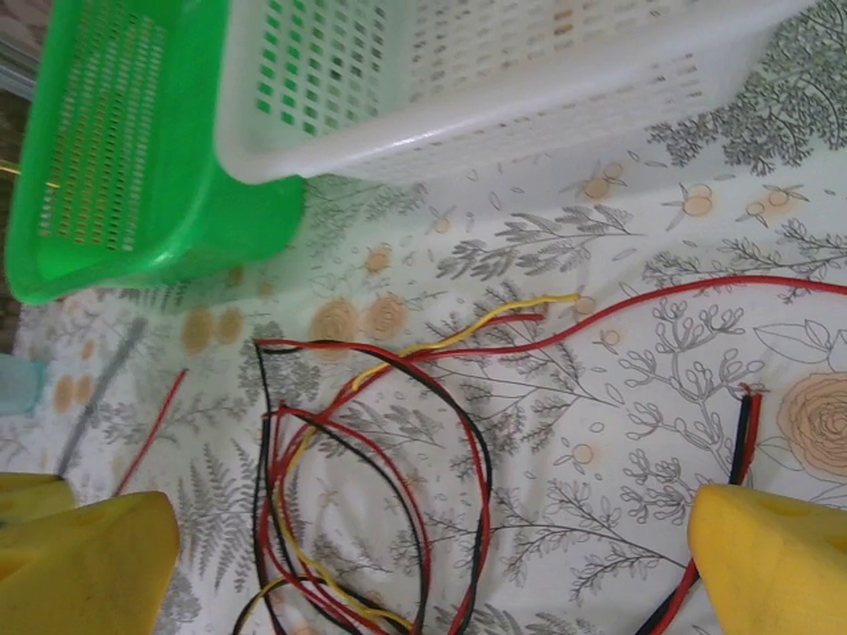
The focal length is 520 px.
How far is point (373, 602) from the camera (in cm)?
27.7
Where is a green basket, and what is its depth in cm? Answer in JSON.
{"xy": [125, 201], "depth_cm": 46.4}
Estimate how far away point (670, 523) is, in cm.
21.1
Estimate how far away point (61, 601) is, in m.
0.067
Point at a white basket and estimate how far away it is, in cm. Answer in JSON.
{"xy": [389, 91], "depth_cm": 33.2}
